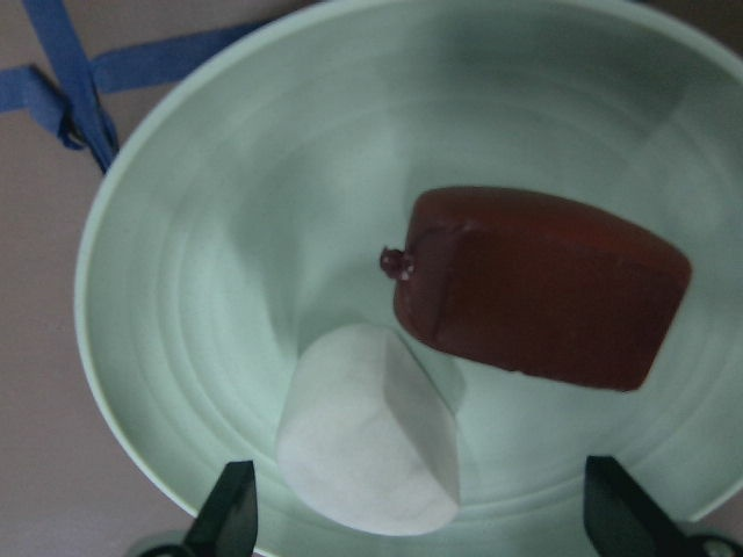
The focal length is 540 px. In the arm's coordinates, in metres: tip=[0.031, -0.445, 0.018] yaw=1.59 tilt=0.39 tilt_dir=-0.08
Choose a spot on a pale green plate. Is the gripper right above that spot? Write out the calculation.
Pale green plate: at (249, 208)
Going straight down, the gripper lands at: (416, 473)
Offset right in the image: about -0.046 m
Offset up in the image: about 0.076 m
Image right, in the arm's axes = (cos(yaw), sin(yaw)) = (cos(1.59), sin(1.59)) = (-0.019, 1.000)
Image up, in the arm's axes = (-sin(yaw), cos(yaw)) = (-1.000, -0.019)
Move = offset right * image right + offset up * image up = -0.046 * (-0.019, 1.000) + 0.076 * (-1.000, -0.019) = (-0.075, -0.047) m
Target = tip + move = (0.031, -0.445) + (-0.075, -0.047) = (-0.044, -0.492) m
Distance to move = sqrt((-0.075)^2 + (-0.047)^2) = 0.089 m
Lined up (within 0.02 m)? 0.089 >= 0.02, so no
